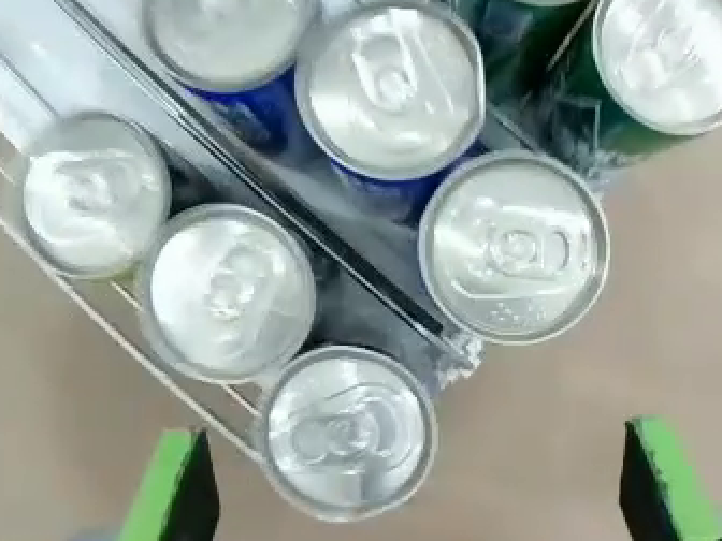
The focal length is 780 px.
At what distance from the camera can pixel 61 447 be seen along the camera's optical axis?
1.169 feet

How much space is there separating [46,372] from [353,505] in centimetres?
20.1

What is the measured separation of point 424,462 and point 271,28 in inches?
5.24

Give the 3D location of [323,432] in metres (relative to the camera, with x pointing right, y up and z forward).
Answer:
(-0.011, -0.048, 0.224)

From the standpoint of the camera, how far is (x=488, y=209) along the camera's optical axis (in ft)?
0.67

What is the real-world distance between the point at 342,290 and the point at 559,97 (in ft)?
0.45

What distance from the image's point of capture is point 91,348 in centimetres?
35.6

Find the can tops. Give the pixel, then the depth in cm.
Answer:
[390,86], 20.5 cm

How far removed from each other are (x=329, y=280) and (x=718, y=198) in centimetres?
18.8

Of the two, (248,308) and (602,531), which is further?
(602,531)

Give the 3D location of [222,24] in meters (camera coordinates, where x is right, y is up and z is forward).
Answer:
(-0.040, 0.069, 0.209)

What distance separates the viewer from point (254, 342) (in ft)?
0.74

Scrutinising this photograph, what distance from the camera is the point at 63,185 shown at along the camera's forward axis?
0.23m

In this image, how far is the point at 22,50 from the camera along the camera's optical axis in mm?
352

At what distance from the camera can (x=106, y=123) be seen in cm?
22.8

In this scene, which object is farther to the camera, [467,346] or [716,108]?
[467,346]

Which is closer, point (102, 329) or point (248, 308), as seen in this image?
point (248, 308)

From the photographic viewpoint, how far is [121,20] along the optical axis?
34.9 centimetres
